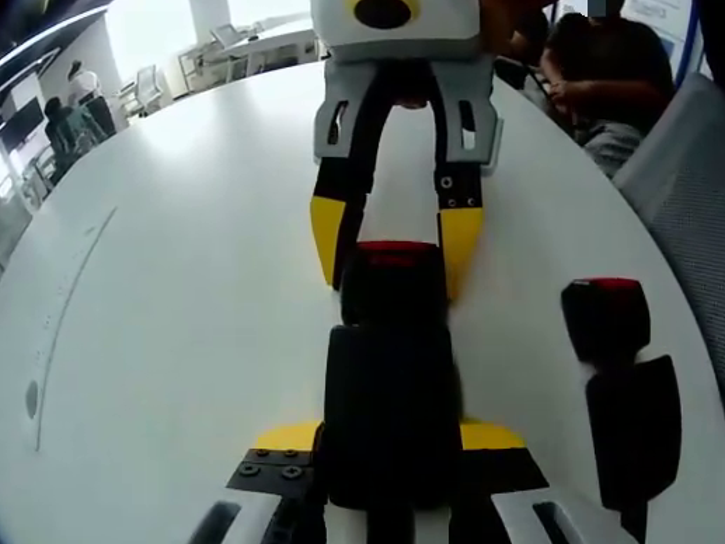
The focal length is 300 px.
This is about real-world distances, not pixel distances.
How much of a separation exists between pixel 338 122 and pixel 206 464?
19.5cm

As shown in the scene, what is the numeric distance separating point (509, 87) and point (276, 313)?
49.0 cm

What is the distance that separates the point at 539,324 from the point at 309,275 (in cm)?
13.7

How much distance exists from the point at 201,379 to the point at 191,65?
4921mm

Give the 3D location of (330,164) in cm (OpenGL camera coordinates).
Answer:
(-1.8, 5.8, -15.2)

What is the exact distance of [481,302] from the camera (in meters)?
0.155

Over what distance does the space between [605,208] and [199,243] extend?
0.342m

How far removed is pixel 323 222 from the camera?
156 millimetres

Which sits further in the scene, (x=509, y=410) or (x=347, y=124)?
(x=347, y=124)

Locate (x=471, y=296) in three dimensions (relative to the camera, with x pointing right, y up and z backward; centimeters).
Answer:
(6.1, -1.4, -15.8)

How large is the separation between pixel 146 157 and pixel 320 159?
0.373 metres

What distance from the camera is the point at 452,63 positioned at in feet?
0.410

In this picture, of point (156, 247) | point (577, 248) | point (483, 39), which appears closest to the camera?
point (483, 39)

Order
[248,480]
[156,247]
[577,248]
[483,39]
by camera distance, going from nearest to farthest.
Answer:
[248,480], [483,39], [577,248], [156,247]

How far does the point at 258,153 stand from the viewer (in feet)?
0.898

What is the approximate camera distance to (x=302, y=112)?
1.093ft

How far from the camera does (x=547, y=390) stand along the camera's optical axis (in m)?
0.122

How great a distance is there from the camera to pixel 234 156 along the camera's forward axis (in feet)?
0.909

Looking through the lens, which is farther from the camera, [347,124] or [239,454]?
[347,124]

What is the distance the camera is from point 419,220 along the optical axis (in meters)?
0.195

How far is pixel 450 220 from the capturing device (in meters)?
0.136

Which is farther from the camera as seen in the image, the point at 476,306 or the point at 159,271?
the point at 159,271

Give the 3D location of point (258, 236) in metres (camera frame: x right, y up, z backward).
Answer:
(-0.073, 0.025, -0.199)
